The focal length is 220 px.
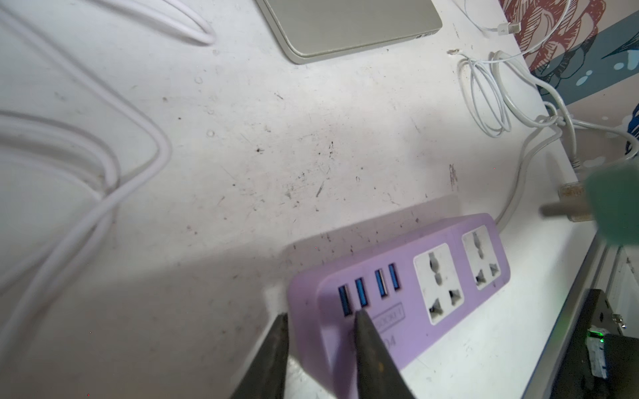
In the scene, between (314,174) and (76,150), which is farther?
(314,174)

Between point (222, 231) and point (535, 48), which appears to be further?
point (535, 48)

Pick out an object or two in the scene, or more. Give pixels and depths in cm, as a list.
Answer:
- purple power strip (415, 276): 11.9 cm

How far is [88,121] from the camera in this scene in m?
0.093

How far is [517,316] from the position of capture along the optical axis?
0.684ft

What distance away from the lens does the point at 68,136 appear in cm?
8.9

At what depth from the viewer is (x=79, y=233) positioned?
0.084m

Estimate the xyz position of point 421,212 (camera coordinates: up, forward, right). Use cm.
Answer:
(-1.2, 18.0, 8.3)

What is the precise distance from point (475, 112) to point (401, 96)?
4.99 inches

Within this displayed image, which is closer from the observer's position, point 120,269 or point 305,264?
point 120,269

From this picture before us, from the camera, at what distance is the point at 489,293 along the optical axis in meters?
0.146

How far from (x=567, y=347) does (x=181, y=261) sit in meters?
0.366

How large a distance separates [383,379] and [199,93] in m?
0.138

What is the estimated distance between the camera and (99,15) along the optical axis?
0.340 feet

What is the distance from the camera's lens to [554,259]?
10.78 inches

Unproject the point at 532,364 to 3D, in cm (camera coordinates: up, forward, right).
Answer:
(-14.4, 20.3, 19.5)

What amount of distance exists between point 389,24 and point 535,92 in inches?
14.55

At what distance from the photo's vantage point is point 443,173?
0.206 m
